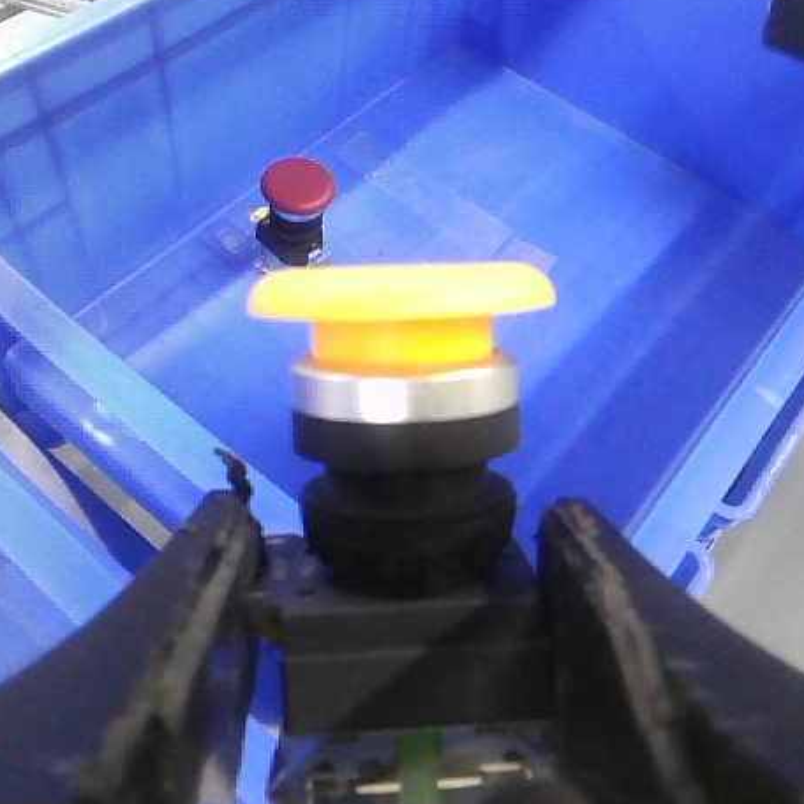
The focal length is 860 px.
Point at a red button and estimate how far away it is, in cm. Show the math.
Pixel: (297, 186)
Edges: (261, 186), (335, 186)
Span in the image = 335 - 261 = 74 px
Real span ≈ 3.8 cm
Depth = focal length * real span / span in the image = 860 * 3.8 / 74 = 44.2 cm
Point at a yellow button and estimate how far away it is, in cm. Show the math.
Pixel: (376, 316)
Edges: (400, 264), (404, 368)
Span in the image = sqrt((404 - 400)^2 + (368 - 264)^2) = 104 px
Real span ≈ 1.2 cm
Depth = focal length * real span / span in the image = 860 * 1.2 / 104 = 9.9 cm
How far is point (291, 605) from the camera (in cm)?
9.7
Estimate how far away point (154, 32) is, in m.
0.395
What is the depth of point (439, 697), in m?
0.097
